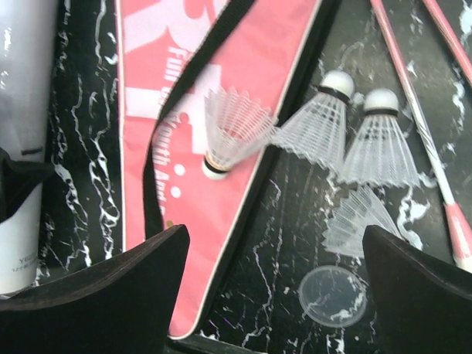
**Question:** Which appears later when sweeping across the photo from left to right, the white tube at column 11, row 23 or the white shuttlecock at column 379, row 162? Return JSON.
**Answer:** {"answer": "the white shuttlecock"}

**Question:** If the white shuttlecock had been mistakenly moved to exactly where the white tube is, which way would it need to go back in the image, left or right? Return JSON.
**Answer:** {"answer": "right"}

